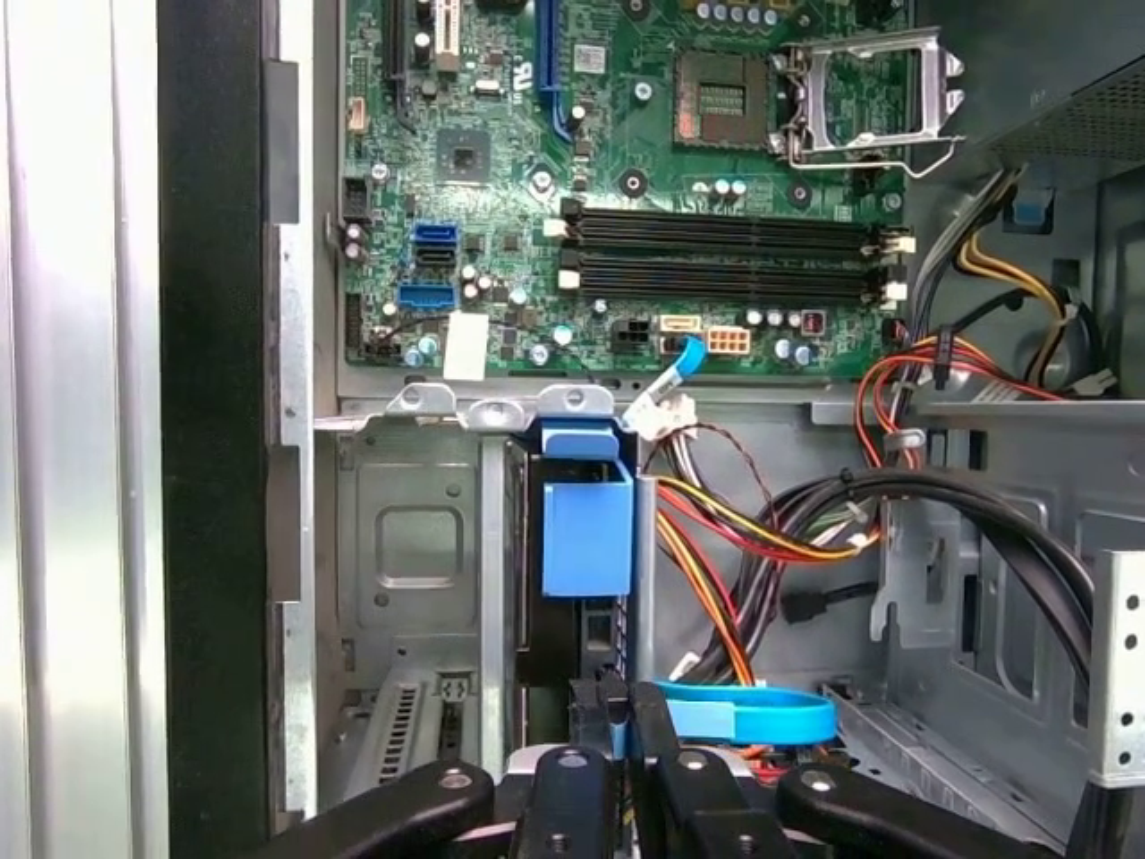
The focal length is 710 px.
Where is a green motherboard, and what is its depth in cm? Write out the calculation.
Position in the image: (566, 174)
Edges: (342, 188), (902, 188)
Apparent size = 902 - 342 = 560 px
Physical size: about 24.0 cm
Distance from the camera = focal length * physical size / apparent size = 710 * 24.0 / 560 = 30.4 cm
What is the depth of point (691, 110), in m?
0.299
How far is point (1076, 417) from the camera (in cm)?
22.1
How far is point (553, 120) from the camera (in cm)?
29.2
